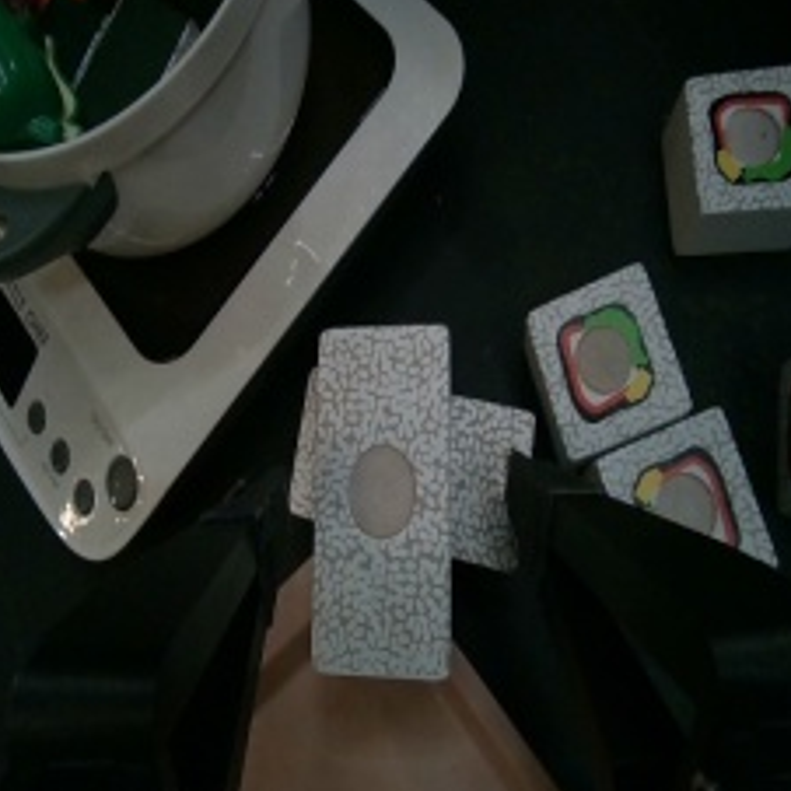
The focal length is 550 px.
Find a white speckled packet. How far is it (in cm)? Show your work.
Location: (386, 502)
Edges: (316, 502), (446, 502)
Size in pixels = 446 - 316 = 130 px
Actual size ≈ 3.7 cm
Distance from the camera = focal length · actual size / size in pixels = 550 · 3.7 / 130 = 15.7 cm
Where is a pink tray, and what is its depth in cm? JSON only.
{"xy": [407, 764], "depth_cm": 16.8}
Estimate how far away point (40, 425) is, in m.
0.19
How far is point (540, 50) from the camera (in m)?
0.21
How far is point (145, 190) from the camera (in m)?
0.16
